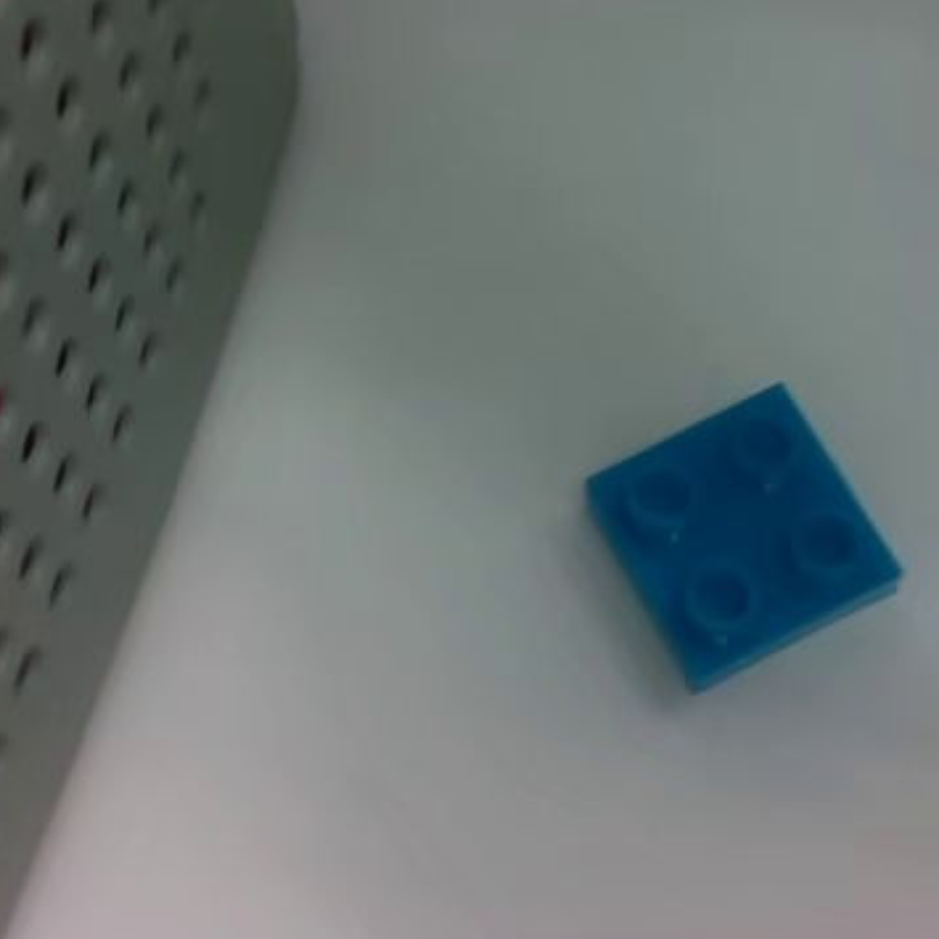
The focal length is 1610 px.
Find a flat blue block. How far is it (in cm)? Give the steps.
Pixel: (747, 535)
Endpoints: (634, 590), (844, 482)
Size in the image = sqrt((844 - 634)**2 + (590 - 482)**2) = 236 px
Actual size ~ 3.2 cm
Distance = focal length * actual size / size in the image = 1610 * 3.2 / 236 = 21.8 cm
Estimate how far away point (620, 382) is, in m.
0.24
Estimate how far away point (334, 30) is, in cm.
26.6
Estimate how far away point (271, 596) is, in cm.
22.9
